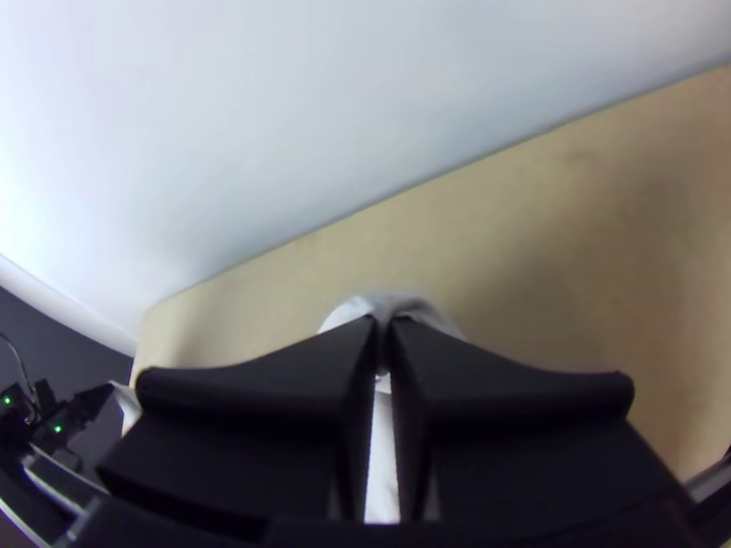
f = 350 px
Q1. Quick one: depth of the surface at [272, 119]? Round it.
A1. approx. 31 cm

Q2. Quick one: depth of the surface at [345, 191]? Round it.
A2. approx. 39 cm

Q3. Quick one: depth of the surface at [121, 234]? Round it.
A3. approx. 47 cm

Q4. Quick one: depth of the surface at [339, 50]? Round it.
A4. approx. 24 cm

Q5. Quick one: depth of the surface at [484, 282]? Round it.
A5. approx. 25 cm

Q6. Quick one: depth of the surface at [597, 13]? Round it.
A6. approx. 18 cm

